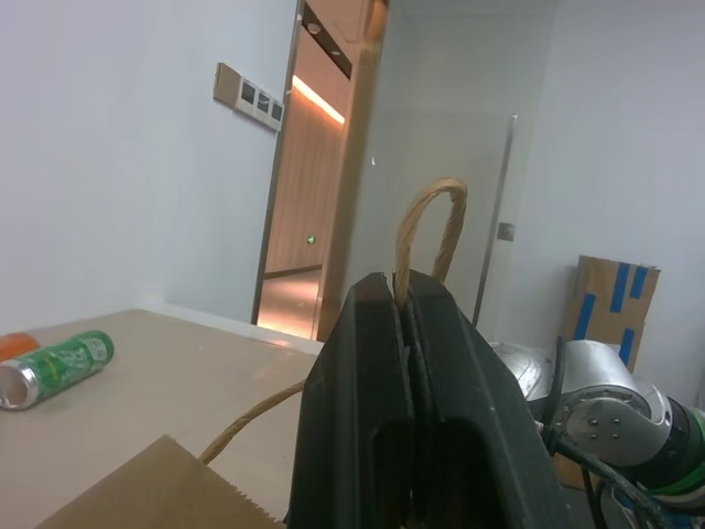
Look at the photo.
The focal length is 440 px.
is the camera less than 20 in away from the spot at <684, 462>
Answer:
yep
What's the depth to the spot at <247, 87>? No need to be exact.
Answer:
Approximately 45 in.
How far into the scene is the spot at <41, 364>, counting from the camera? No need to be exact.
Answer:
Roughly 19 in from the viewpoint.
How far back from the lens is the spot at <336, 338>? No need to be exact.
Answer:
Roughly 3 in.
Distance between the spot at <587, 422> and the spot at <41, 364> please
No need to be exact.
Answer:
I get 21 in.
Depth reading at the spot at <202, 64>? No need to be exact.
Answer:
38 in or so.
